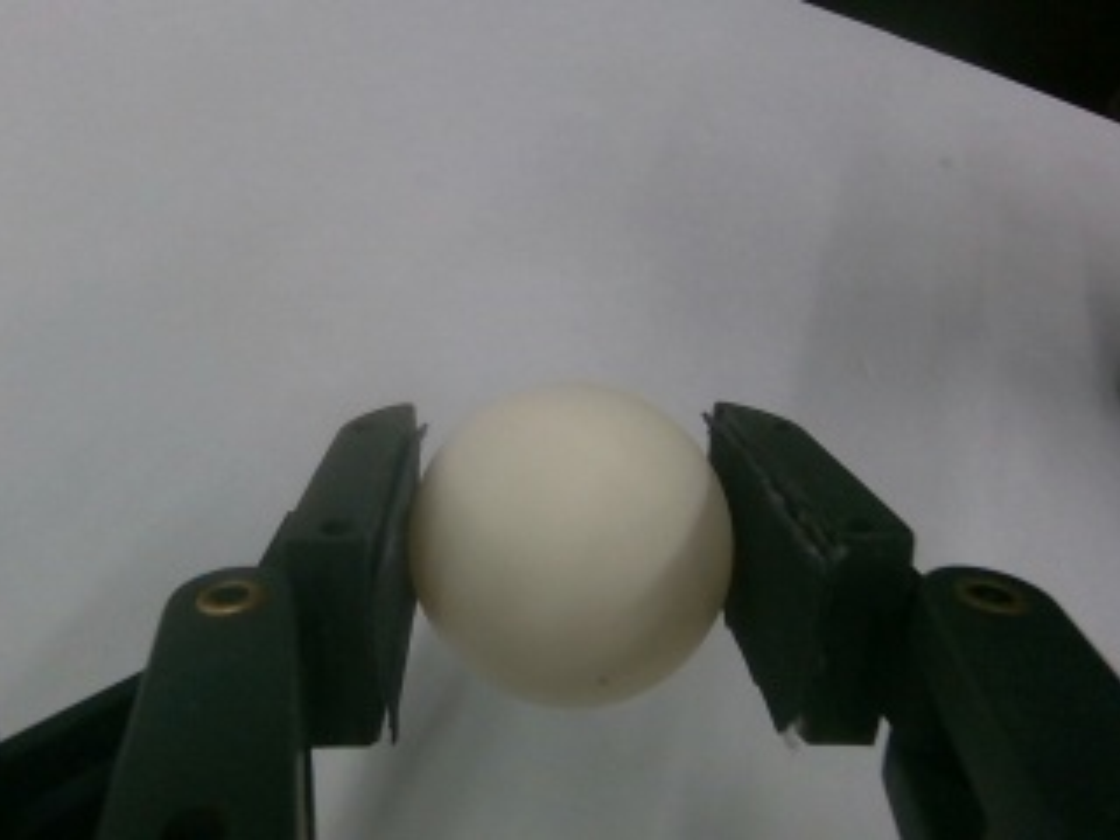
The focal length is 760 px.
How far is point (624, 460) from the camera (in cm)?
7.4
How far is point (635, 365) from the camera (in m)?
0.190
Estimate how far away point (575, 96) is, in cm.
25.7
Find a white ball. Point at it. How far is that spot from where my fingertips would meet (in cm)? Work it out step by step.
Where the fingertips would meet: at (555, 471), depth ≈ 11.4 cm
White ball: at (568, 544), depth ≈ 6.9 cm
Forward = object depth - fingertip depth = 6.9 - 11.4 = -4.5 cm
Right of the fingertips ≈ -0.2 cm
Down from the fingertips ≈ 0.4 cm
Straight-line distance = √(forward² + right² + down²) = √((-4.5)² + (-0.2)² + 0.4²) = 4.5 cm
